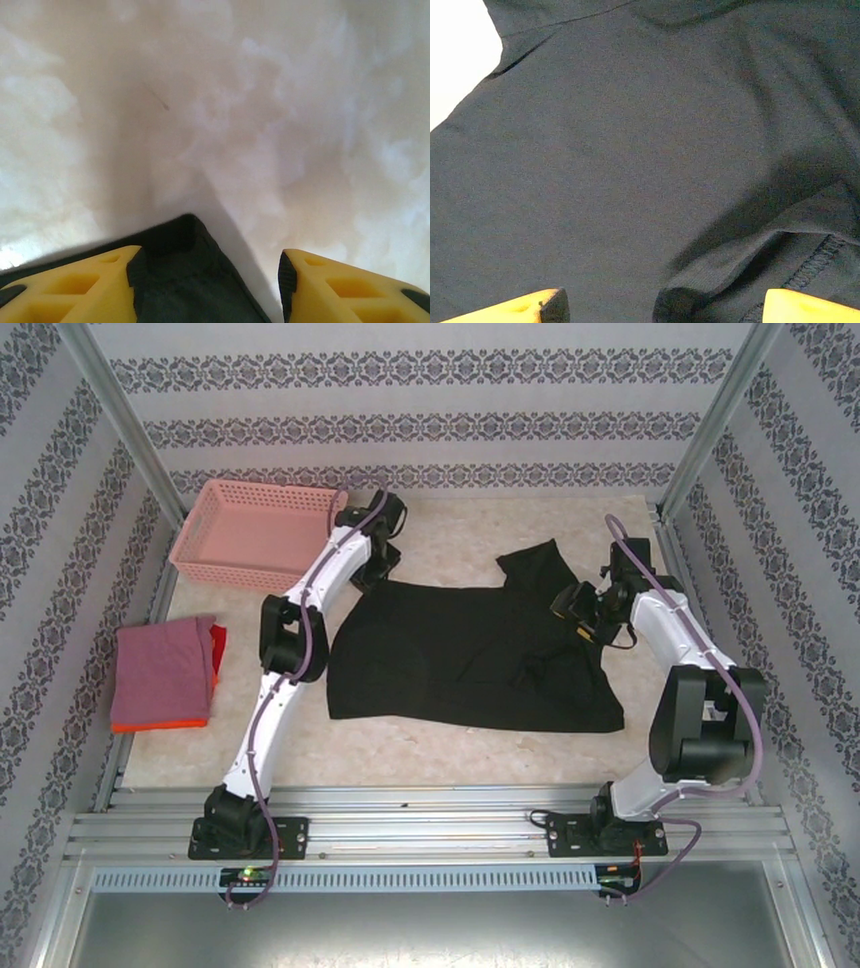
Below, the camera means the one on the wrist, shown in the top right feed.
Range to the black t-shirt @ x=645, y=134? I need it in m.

0.199 metres.

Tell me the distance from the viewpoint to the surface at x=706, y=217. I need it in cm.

I'd say 18.9 centimetres.

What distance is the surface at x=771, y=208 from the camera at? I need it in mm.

Around 170 millimetres.

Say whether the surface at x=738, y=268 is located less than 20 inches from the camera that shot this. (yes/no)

yes

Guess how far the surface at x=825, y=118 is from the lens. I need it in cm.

15.1 centimetres from the camera.

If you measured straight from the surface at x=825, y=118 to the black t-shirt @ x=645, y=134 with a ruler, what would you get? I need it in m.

0.092 metres

